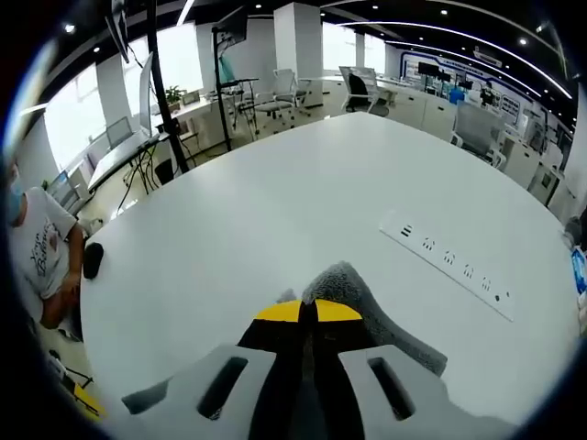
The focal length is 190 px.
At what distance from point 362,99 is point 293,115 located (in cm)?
169.0

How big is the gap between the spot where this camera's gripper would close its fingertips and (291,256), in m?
0.128

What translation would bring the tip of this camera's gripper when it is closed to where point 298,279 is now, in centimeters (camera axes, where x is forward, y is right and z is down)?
(10.0, -1.8, 2.5)

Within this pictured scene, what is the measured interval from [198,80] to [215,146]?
203.7 centimetres

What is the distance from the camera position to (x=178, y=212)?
331 mm

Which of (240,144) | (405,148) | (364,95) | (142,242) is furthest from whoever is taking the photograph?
(240,144)

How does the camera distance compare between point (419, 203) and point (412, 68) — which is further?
point (412, 68)

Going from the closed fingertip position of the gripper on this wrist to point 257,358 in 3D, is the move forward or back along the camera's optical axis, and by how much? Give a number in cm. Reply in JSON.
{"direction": "back", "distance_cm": 7.4}

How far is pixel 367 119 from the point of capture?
0.699 meters

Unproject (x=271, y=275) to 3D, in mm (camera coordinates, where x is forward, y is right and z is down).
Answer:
(232, -41, 78)

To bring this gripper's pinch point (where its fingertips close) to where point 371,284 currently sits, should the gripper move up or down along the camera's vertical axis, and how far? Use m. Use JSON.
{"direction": "down", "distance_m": 0.032}

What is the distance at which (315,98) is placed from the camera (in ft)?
11.445

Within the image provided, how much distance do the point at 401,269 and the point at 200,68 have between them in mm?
4665

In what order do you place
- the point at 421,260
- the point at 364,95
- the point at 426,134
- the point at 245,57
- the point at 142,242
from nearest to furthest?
the point at 421,260
the point at 142,242
the point at 426,134
the point at 364,95
the point at 245,57

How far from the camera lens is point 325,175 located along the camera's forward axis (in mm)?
391

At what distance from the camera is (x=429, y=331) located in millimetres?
157

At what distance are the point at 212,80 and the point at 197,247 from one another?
4.455 m

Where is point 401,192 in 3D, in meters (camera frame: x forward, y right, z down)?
(0.343, 0.191, -0.042)

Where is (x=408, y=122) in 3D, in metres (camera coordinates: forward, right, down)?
(2.035, 1.357, -1.177)

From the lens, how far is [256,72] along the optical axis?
338.0 cm

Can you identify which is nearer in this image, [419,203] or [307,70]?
[419,203]

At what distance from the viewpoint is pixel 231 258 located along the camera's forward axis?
25.1 centimetres

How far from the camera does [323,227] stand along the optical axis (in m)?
0.287

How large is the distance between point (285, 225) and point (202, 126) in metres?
2.851

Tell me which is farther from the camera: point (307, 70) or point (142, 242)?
point (307, 70)

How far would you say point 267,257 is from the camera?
253 mm

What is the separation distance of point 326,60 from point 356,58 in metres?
1.203
